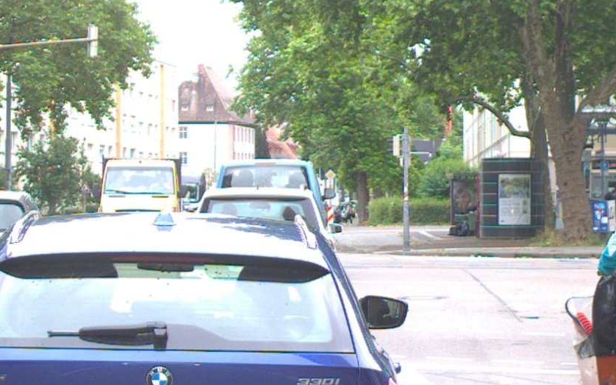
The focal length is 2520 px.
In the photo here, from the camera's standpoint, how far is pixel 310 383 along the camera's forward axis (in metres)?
7.78

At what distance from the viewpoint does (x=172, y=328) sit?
790cm

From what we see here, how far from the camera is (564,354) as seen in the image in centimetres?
2564

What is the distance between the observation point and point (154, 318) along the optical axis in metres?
8.72

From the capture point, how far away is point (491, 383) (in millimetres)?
21344

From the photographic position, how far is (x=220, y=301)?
7.79m

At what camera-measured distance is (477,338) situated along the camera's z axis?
27458 millimetres

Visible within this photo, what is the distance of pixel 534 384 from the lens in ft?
69.7
